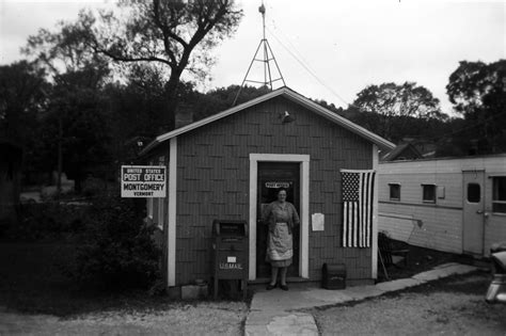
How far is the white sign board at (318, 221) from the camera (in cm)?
914.1
